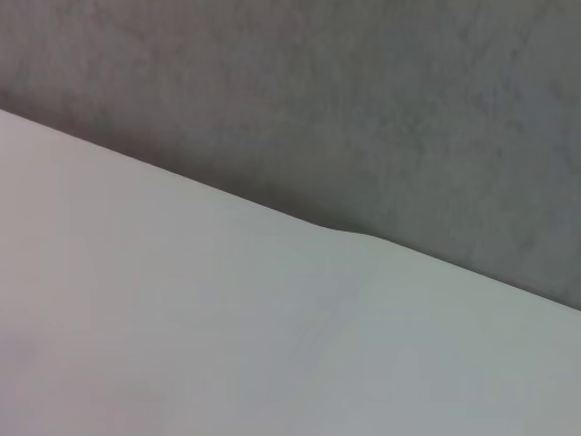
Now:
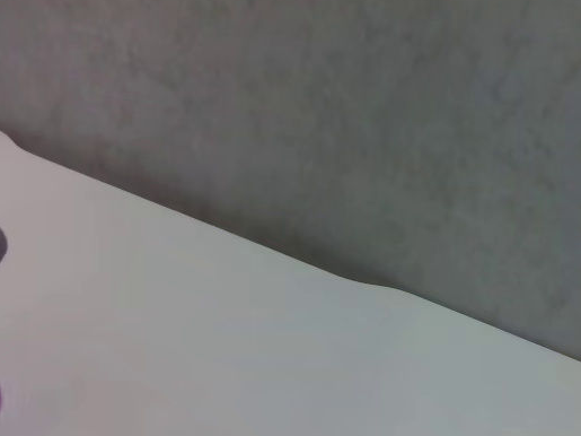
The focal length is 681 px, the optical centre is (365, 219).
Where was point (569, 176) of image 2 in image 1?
[537, 118]
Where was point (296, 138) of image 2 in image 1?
[267, 87]
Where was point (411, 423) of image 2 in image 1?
[384, 355]
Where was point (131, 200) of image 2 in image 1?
[103, 153]
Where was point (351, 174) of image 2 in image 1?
[323, 122]
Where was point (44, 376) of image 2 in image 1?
[19, 314]
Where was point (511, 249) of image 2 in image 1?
[482, 192]
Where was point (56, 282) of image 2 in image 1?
[29, 229]
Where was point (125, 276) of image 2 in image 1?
[99, 223]
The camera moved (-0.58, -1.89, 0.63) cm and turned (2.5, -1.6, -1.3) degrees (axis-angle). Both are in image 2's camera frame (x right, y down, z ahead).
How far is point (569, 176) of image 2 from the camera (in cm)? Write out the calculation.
In image 1: (537, 118)
Lens distortion: small
Corrected for the turn = (537, 118) rotated by (-2.5, 1.6, 1.3) degrees = (558, 152)
Parallax in y = 152 - 176 = -24 px
Pixels from centre = 152 - 219 = -67 px
Depth = (focal length * move down - pixels from centre * move ahead) / parallax = (681 * (-1.89) - (-67) * 0.63) / (-24) = (-1287.09 - (-42.21)) / (-24) = -1244.88 / (-24) = 51.9 cm
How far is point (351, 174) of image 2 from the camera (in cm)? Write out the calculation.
In image 1: (323, 122)
Lens distortion: small
Corrected for the turn = (323, 122) rotated by (-2.5, 1.6, 1.3) degrees = (344, 152)
Parallax in y = 152 - 174 = -22 px
Pixels from centre = 152 - 219 = -67 px
Depth = (focal length * move down - pixels from centre * move ahead) / parallax = (681 * (-1.89) - (-67) * 0.63) / (-22) = (-1287.09 - (-42.21)) / (-22) = -1244.88 / (-22) = 56.6 cm
